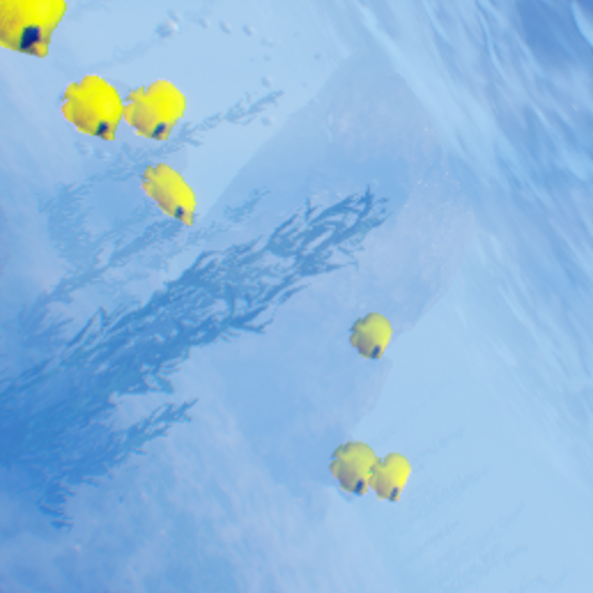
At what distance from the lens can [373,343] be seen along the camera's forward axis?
28.1ft

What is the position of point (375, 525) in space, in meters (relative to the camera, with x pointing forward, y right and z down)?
(47.30, 5.34, 13.72)

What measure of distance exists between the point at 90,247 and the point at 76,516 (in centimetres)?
877

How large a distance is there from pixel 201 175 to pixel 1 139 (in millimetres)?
51922

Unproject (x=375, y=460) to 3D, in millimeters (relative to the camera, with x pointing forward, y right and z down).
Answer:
(8599, 971, 1805)

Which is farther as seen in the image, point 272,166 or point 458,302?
point 458,302

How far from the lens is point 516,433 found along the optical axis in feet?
242

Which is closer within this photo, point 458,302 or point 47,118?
point 47,118

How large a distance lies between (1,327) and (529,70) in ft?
43.7

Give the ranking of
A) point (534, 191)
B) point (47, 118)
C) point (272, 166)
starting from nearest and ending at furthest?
point (534, 191) → point (47, 118) → point (272, 166)

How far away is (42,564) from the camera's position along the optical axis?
15643 millimetres

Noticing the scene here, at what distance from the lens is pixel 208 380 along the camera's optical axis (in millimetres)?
29311

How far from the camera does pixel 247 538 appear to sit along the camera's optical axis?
901 inches

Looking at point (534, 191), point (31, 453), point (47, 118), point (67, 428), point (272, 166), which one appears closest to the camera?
point (31, 453)

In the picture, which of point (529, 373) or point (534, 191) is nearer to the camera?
point (534, 191)

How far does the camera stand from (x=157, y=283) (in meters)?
29.4

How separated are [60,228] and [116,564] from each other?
10.2 metres

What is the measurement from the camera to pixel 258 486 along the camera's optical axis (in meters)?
27.3

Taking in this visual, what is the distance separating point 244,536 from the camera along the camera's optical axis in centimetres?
2281

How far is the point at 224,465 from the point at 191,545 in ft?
17.8

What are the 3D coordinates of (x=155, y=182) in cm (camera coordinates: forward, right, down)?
(745, -127, -114)

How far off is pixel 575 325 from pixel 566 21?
16.1 m

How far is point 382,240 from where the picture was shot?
3128cm
